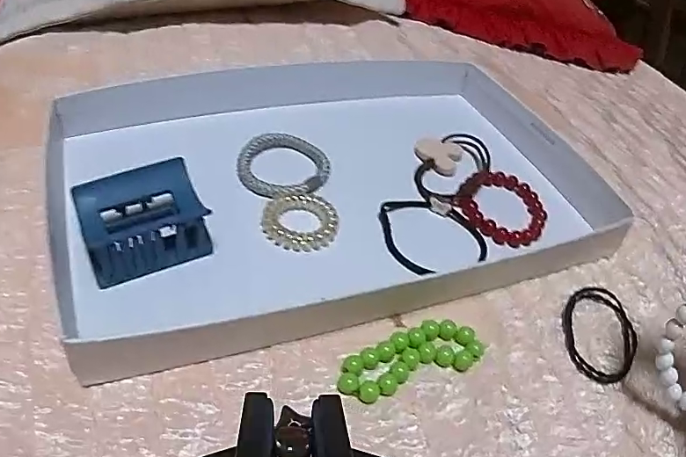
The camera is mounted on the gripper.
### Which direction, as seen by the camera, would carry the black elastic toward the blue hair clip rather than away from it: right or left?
left

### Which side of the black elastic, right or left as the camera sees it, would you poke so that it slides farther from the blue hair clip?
left

